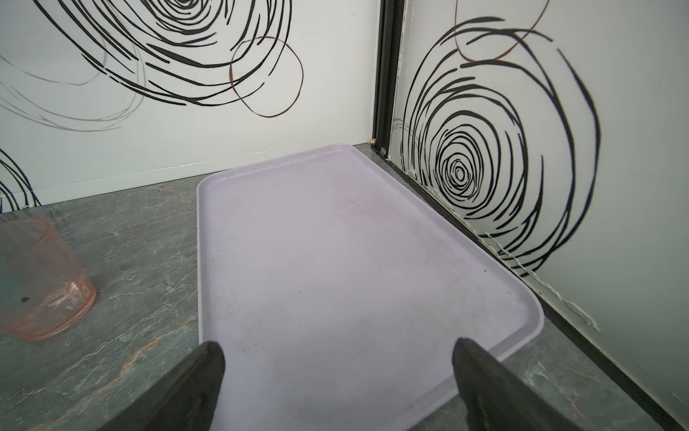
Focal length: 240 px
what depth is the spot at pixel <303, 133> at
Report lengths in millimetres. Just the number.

480

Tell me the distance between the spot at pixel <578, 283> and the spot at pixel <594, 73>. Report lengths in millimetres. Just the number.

177

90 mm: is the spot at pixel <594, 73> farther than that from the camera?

Yes

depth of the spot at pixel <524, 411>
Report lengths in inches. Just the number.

2.4

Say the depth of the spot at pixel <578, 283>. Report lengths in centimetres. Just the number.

23.6

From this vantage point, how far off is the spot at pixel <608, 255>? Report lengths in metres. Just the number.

0.209

